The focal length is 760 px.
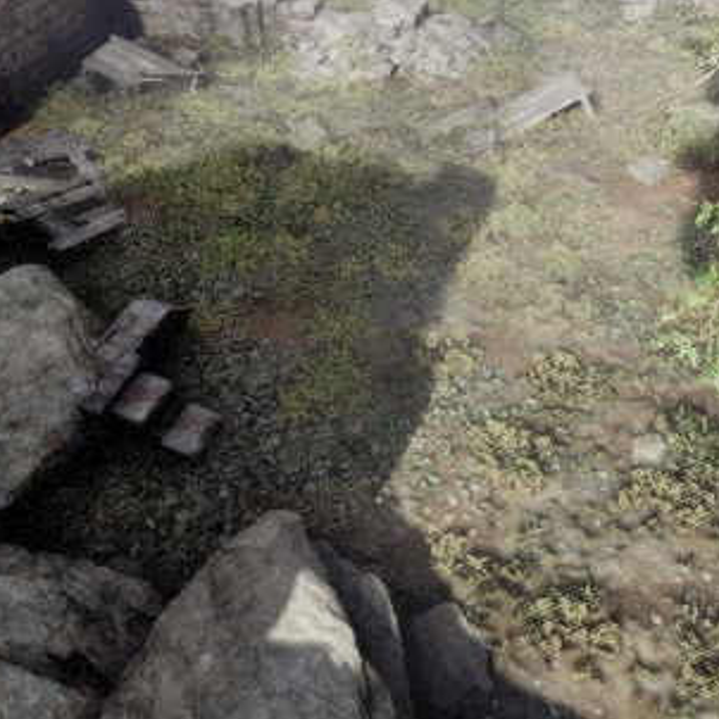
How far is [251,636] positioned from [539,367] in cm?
629

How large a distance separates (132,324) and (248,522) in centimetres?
393

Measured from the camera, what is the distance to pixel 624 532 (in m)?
10.6

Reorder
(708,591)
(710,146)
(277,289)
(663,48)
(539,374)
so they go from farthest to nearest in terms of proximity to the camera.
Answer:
(663,48), (710,146), (277,289), (539,374), (708,591)

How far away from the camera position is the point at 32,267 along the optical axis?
1247 centimetres

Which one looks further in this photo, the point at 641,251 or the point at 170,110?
the point at 170,110

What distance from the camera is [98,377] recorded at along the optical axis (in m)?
11.6

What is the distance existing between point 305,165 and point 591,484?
896 cm

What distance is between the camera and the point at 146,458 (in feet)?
38.1

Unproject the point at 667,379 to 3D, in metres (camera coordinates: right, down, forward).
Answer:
(4.34, 0.19, 12.49)

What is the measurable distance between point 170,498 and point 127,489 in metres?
0.72

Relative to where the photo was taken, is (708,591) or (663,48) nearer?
(708,591)

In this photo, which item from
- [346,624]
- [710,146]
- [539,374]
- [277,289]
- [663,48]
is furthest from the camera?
[663,48]

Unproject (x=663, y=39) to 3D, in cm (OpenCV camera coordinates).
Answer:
(727, -799, 1985)

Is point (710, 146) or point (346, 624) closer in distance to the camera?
point (346, 624)

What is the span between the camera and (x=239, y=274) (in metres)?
14.4

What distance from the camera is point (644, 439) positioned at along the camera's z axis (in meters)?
11.5

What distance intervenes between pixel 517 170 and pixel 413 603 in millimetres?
9772

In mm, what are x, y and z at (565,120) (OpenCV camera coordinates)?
(4405, -5375, 17621)

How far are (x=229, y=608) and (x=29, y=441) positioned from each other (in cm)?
432

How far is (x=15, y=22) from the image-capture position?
19265 mm

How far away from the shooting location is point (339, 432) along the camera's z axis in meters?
11.9

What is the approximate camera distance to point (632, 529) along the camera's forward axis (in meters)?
10.8
